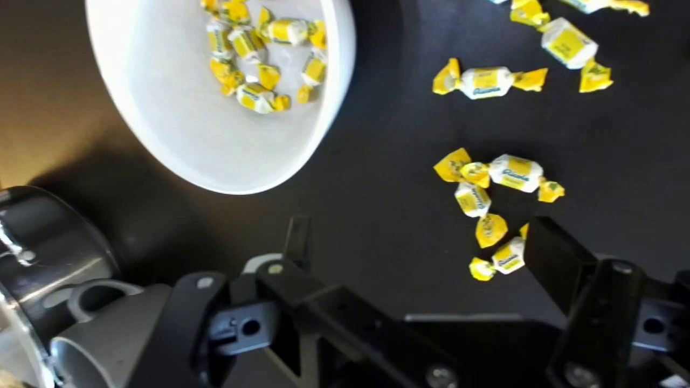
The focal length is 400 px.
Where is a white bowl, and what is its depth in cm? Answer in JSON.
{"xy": [235, 150], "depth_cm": 25.5}
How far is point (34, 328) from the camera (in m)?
0.384
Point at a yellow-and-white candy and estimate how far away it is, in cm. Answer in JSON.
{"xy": [516, 173], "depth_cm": 22.3}
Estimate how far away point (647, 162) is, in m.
0.206
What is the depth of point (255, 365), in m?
0.443
